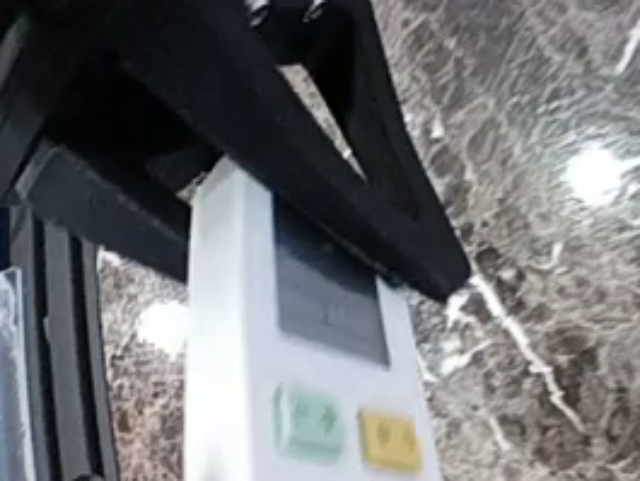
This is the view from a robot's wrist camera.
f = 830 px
Taking 8 cm as the threshold, is the point at (x=172, y=97) beyond it from the camera? Yes
What distance is the point at (x=455, y=182) from the camera at (centimetres)? Tell me briefly. 42.4 cm or so.
What is the distance between the camera and the point at (x=411, y=416) (centimetres)? Tell me briefly. 12.2 cm from the camera.
